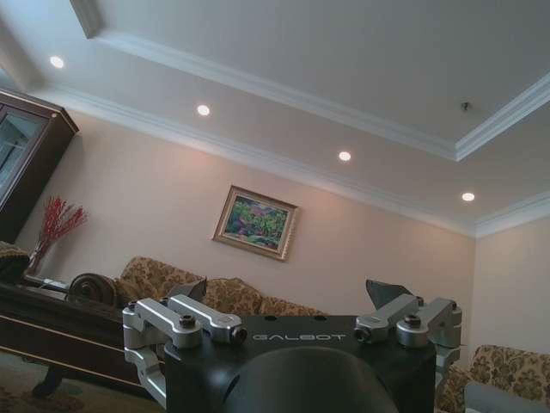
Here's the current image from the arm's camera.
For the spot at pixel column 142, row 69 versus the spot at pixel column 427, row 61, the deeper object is the spot at pixel column 142, row 69.
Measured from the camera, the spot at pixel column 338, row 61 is 2.58 meters away.
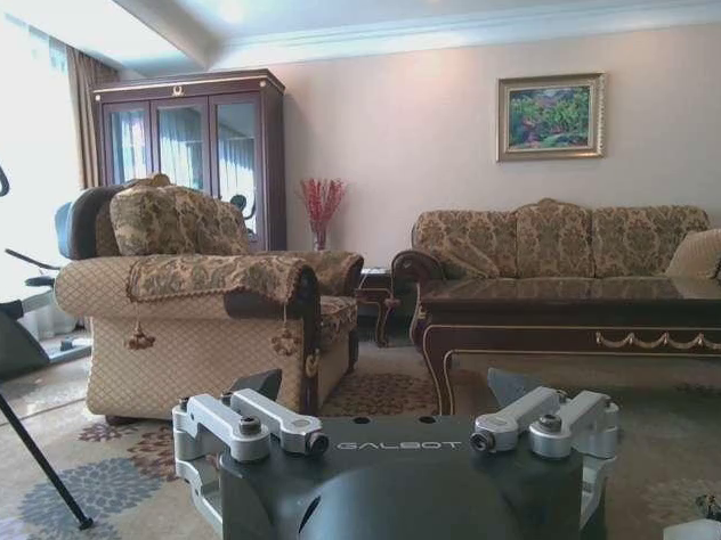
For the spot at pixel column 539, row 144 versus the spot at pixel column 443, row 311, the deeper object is the spot at pixel column 539, row 144.
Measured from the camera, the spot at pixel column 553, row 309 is 1.57 meters away.
